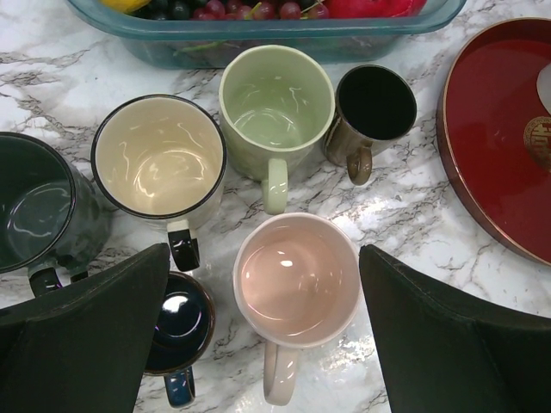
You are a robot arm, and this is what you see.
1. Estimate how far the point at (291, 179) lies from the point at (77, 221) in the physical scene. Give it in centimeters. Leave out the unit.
18.6
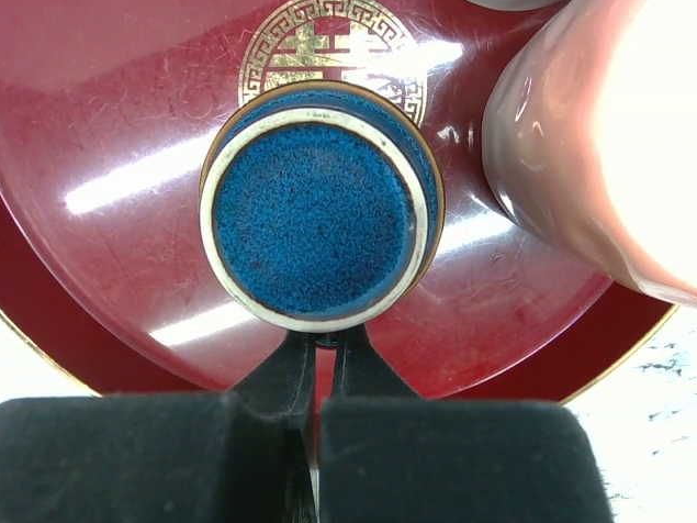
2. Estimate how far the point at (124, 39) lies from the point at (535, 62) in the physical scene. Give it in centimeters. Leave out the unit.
14.2
